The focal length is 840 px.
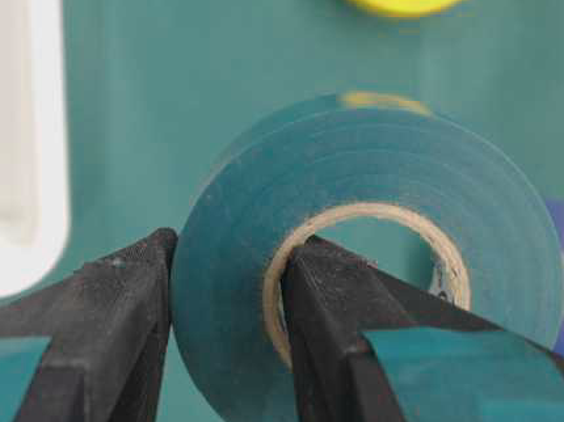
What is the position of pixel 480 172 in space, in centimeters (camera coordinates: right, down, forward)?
(3.2, -0.6, 13.9)

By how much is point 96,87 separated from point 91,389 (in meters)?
0.28

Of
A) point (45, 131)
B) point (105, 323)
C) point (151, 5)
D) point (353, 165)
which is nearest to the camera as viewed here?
point (105, 323)

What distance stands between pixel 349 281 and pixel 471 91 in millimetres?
265

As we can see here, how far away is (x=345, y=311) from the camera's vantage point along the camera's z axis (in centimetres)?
11.0

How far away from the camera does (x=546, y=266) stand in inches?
5.69

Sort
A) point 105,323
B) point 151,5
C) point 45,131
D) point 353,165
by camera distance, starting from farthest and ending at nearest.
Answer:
point 151,5
point 45,131
point 353,165
point 105,323

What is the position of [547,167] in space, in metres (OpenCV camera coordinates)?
(0.117, -0.019, 0.378)

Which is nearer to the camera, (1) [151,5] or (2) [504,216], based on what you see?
(2) [504,216]

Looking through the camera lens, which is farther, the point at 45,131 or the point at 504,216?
the point at 45,131

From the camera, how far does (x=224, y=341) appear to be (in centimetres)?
15.1

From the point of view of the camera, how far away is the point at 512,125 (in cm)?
37.5

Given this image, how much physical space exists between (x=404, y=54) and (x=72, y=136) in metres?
0.15

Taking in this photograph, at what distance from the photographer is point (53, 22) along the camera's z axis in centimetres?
31.7

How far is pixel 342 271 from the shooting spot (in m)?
0.13

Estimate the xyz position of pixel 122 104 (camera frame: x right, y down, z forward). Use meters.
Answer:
(-0.069, -0.047, 0.360)

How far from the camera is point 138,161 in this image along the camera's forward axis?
36.2 centimetres

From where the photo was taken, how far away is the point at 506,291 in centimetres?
14.6

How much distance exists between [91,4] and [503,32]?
7.05 inches

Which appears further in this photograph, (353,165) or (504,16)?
(504,16)

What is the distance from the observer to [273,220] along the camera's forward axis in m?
0.14

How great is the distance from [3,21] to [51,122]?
0.06 m

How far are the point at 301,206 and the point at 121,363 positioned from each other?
0.05 metres
